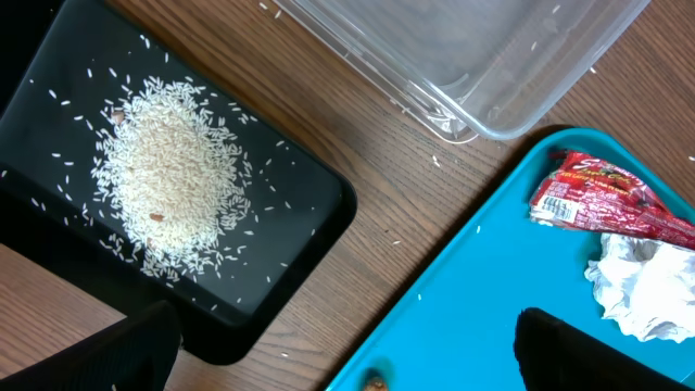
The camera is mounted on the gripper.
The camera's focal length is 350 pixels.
Question: How much should the hand move in the plane at right angles to the fingers to point right at the shallow black rectangular tray located at (92, 41)?
(A) 7.4 inches left, then 2.4 inches down
(B) 7.4 inches right, then 2.4 inches up
(C) 7.4 inches right, then 2.4 inches down
(D) 7.4 inches left, then 2.4 inches up
Answer: (D)

Question: Distance between end-effector fingertips and the red snack wrapper?
(A) 6.2 inches
(B) 10.3 inches
Answer: (B)

Question: The shallow black rectangular tray located at (92, 41): still ahead of the fingertips after they advance 4 inches in the direction they face?
(A) No
(B) Yes
Answer: (B)

Question: What distance along the pointing axis separates the jaws from the teal tray located at (507, 267)?
(A) 7.1 inches
(B) 3.5 inches
Answer: (A)

Question: Is 5.4 inches more than the distance from the fingertips to the tissue?
(A) No
(B) Yes
Answer: (A)

